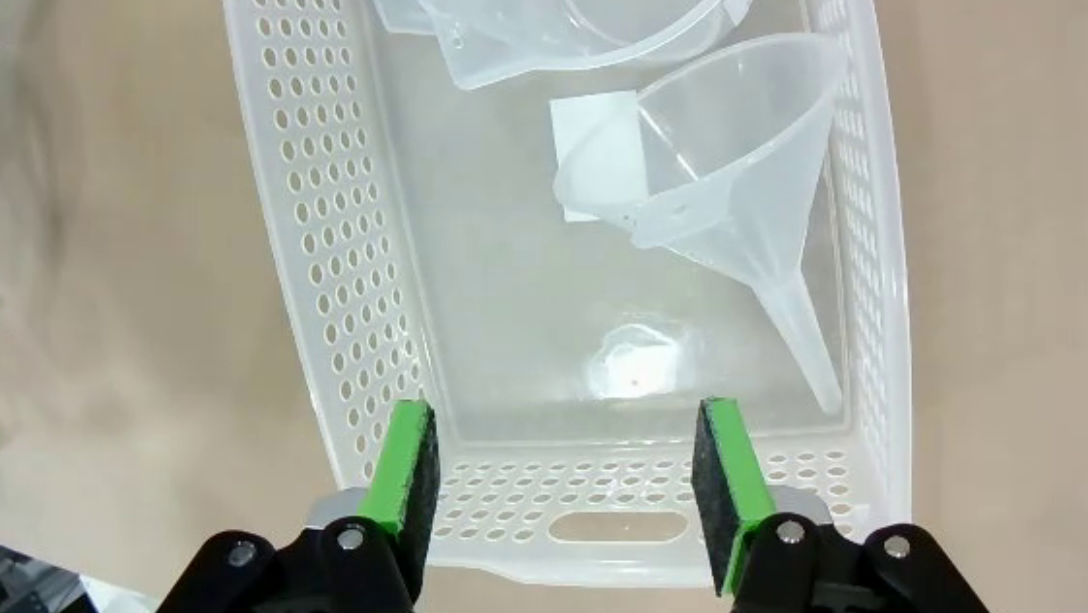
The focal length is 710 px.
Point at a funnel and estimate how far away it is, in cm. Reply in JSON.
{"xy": [739, 189], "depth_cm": 27.2}
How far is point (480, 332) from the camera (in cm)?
32.3
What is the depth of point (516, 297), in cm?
31.3
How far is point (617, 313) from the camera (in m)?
0.30
